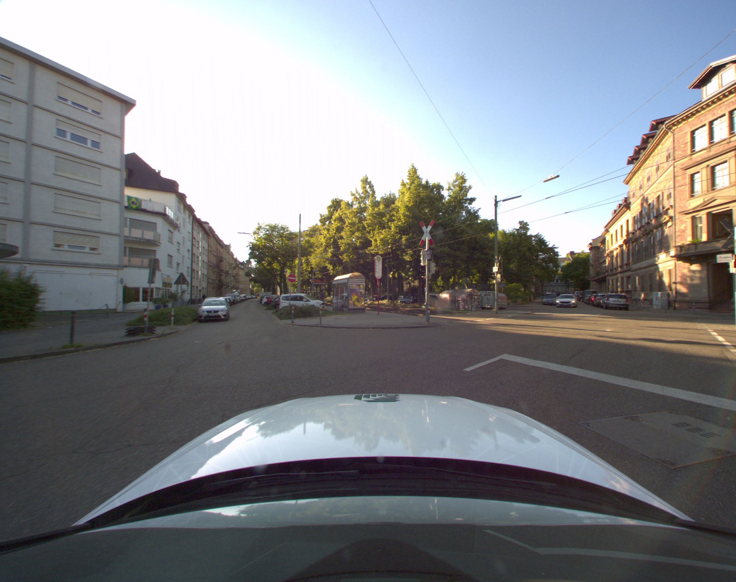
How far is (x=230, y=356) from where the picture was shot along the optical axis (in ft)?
21.4

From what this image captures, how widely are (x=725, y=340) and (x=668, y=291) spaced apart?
25.4 metres

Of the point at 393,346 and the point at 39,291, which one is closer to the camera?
the point at 393,346

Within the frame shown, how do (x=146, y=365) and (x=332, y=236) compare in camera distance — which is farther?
(x=332, y=236)

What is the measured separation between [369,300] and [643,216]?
36427 millimetres

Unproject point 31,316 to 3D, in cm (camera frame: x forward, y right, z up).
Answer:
(1264, -1566, -123)

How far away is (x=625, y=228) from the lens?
130 ft

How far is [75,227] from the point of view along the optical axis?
22.4 meters

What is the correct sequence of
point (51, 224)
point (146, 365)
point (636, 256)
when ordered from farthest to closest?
point (636, 256)
point (51, 224)
point (146, 365)

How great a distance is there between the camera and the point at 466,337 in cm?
898

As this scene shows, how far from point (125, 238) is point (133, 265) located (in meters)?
2.65

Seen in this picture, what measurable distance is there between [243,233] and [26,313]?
18.1 meters

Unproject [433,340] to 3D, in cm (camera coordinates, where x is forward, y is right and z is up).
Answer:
(858, 188, -157)

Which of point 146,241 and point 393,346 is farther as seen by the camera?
point 146,241

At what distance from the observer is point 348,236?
39.3 metres

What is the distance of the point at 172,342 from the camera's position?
8.99 meters

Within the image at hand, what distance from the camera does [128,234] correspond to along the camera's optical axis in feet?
92.7

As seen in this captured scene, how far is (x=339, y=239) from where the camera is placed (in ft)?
145

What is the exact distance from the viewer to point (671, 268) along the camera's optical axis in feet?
83.7

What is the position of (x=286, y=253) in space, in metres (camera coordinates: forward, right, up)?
(38.57, -12.11, 4.93)

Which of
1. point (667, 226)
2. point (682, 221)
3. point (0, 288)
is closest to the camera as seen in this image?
point (0, 288)

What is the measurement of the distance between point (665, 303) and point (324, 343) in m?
34.2

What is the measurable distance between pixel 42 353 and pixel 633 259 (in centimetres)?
5267
